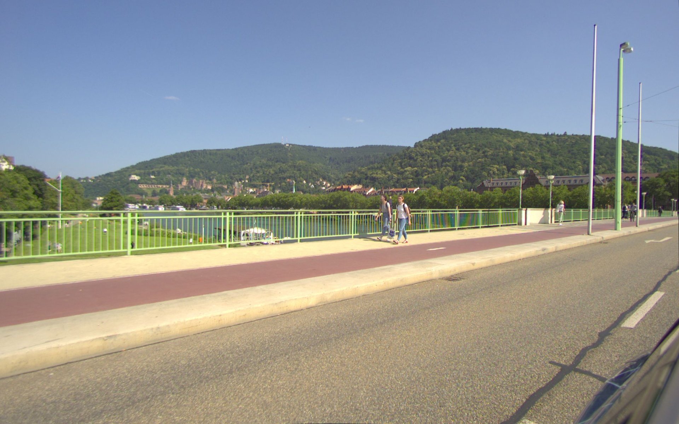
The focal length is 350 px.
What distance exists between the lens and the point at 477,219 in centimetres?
1916

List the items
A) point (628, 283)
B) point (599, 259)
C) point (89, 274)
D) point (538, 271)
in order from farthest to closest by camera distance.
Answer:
point (599, 259)
point (538, 271)
point (628, 283)
point (89, 274)

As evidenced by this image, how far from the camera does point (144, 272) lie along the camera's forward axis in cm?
652

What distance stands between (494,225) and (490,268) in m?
13.4

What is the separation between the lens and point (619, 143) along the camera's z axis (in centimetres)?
2098

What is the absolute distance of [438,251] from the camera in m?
9.88

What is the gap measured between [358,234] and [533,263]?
5966 mm

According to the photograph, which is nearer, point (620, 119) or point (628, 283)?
point (628, 283)

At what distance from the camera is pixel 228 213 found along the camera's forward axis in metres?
9.96

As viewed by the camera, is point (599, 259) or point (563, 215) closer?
point (599, 259)

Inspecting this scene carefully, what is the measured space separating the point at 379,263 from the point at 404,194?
4.55 m

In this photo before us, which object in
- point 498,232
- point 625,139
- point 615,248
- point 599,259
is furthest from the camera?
point 625,139

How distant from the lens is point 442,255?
9.13m

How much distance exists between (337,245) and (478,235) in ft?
24.0

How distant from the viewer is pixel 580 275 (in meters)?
7.61

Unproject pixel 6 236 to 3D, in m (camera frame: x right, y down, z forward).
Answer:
(-43.95, 3.68, 47.00)

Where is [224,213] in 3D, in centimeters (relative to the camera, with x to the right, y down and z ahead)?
(-311, 15, 987)

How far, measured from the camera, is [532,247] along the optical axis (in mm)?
11260

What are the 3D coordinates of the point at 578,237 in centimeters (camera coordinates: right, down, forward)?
(1017, 120, 1464)

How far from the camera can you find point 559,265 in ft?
29.2

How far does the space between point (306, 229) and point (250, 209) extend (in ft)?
7.07

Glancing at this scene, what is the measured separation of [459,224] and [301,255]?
1164 centimetres

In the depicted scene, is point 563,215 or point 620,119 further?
point 563,215
